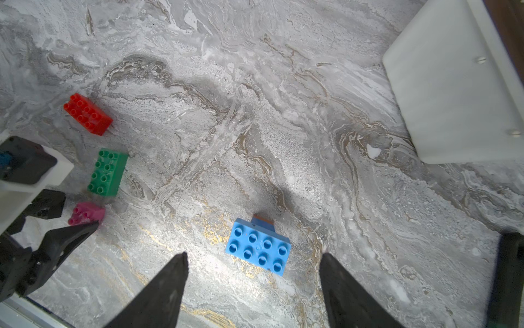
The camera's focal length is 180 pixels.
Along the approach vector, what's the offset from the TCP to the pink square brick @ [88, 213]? 13.4 centimetres
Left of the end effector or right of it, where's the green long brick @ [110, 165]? Left
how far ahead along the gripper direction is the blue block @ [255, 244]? 7.3 centimetres
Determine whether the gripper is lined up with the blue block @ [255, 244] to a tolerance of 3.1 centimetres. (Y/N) N
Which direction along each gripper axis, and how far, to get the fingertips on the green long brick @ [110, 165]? 21.2 centimetres left; 3.8 centimetres down; 17.1 centimetres forward
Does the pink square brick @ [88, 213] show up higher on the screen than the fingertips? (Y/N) Y
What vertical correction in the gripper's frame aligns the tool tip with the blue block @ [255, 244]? 7.1 centimetres down
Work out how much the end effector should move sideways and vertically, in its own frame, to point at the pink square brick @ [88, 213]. 23.4 centimetres left; 8.9 centimetres down
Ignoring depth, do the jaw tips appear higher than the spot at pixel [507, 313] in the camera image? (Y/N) Y
